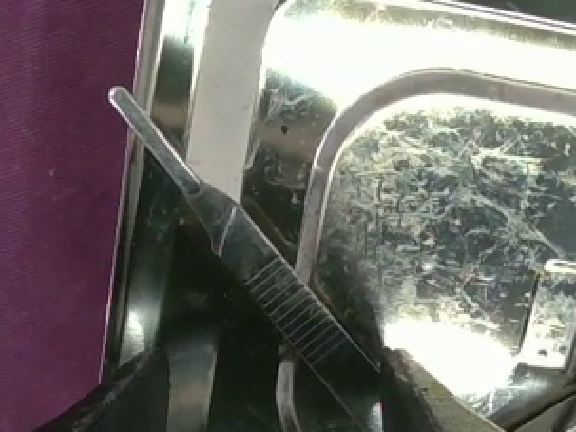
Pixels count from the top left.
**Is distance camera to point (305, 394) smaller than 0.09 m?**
No.

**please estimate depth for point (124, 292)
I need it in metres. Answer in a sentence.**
Seen from the camera, point (124, 292) lies at a depth of 0.152 m.

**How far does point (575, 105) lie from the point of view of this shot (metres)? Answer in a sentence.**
As far as I can tell, point (575, 105) is 0.150 m from the camera.

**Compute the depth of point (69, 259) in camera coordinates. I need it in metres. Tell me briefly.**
The camera is separated from point (69, 259) by 0.151 m.

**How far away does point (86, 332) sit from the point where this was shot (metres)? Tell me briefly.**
The camera is separated from point (86, 332) by 0.154 m.

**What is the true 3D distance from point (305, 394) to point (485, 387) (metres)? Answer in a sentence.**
A straight line from point (305, 394) to point (485, 387) would be 0.040 m long.

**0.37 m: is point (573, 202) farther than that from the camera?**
No.

